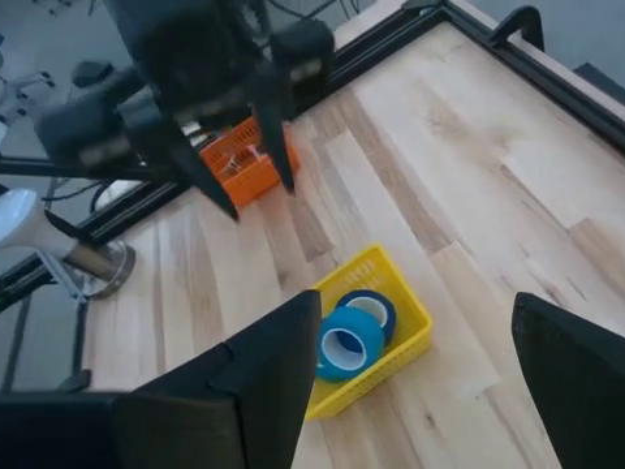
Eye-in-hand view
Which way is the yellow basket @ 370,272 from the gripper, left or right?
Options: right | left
left
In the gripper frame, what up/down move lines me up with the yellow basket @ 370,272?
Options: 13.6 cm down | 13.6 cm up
13.6 cm down
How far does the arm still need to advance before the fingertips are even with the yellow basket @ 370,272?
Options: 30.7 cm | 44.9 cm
30.7 cm
